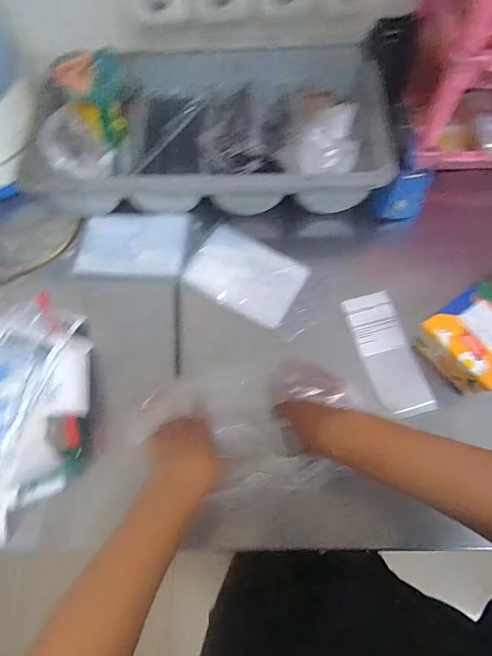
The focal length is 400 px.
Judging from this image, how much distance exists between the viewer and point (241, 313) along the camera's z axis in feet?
1.77

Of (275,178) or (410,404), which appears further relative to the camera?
(275,178)

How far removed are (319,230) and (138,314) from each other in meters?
0.28

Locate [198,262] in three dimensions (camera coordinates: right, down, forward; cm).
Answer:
(-6.7, -9.2, 56.1)

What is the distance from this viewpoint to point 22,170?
52.9cm

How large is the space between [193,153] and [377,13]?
0.31m

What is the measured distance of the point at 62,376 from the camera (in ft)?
1.51

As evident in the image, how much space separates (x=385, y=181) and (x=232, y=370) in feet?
1.03

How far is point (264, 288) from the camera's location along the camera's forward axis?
541 mm

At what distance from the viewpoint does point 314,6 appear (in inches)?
20.60

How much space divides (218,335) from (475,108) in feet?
1.69

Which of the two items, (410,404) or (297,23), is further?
(297,23)

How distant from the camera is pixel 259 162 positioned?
21.33 inches

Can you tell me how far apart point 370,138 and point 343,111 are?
0.07m

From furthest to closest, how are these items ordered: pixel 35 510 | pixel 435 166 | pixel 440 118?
pixel 435 166
pixel 440 118
pixel 35 510

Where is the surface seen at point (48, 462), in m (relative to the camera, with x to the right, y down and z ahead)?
(-0.223, 0.152, 0.451)

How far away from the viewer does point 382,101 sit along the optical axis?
1.866 ft

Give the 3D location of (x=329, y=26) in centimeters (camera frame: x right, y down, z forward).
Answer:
(11.3, -41.0, 54.3)

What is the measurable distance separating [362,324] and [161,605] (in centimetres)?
67.1

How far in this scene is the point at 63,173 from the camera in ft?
1.77

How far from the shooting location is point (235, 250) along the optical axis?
1.851ft

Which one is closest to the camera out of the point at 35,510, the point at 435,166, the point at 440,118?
the point at 35,510
